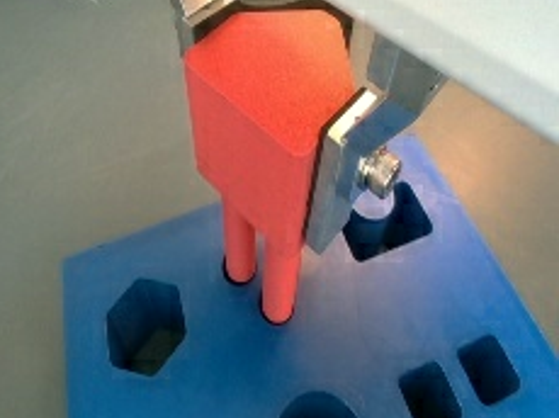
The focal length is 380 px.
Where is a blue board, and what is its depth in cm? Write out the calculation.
Location: (407, 343)
Opposite edges: (66, 346), (548, 346)
Apparent size = 548 - 66 = 482 px
Physical size: about 23.9 cm
Depth = focal length * physical size / apparent size = 380 * 23.9 / 482 = 18.8 cm
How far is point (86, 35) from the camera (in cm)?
39.3
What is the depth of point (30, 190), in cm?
30.5
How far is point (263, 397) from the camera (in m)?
0.179
